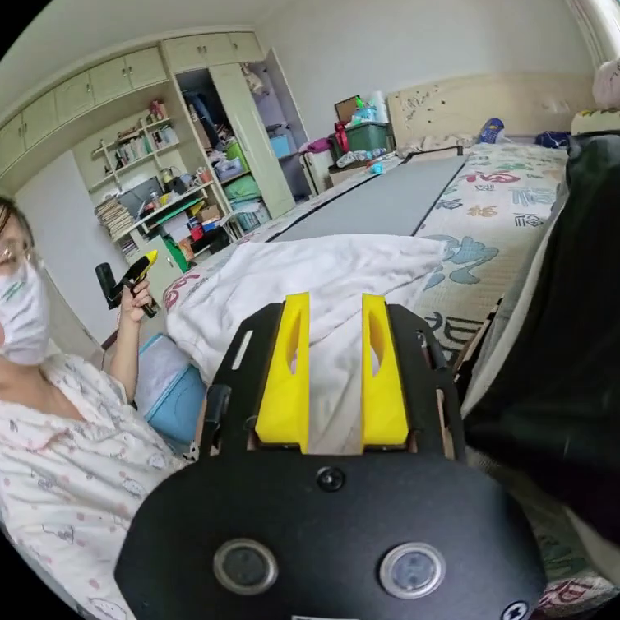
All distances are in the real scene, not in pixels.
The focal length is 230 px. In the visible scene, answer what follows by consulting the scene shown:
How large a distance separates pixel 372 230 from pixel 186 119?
9.832 feet

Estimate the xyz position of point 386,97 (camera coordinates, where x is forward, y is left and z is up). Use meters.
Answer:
(1.759, -0.758, 2.264)

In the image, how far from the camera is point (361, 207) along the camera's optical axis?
0.71 metres

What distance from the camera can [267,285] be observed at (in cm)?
43.6

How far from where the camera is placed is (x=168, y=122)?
2.13 m

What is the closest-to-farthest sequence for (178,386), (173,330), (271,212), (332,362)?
(332,362), (173,330), (178,386), (271,212)

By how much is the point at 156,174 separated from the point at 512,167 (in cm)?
350.1

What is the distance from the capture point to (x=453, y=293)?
284mm

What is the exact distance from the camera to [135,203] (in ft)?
7.26

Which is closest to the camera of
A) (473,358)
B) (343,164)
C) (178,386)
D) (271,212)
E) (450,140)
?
(473,358)

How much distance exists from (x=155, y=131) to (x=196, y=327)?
3.33m

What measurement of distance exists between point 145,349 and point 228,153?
2649mm

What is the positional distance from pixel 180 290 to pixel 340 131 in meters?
2.32

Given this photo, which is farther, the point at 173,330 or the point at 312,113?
the point at 312,113

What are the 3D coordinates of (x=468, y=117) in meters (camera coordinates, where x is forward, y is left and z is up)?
(1.333, -1.380, 1.735)

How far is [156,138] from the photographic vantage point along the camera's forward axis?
7.014 ft

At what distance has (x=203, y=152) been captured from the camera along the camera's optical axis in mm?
2220

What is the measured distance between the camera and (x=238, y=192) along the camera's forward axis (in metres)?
2.70

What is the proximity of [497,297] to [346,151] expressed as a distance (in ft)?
8.35

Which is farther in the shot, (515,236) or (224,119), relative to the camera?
(224,119)

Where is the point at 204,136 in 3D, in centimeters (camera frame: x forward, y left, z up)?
(220.8, 133.8, 206.4)

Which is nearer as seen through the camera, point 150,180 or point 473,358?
point 473,358

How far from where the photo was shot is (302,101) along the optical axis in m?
2.33
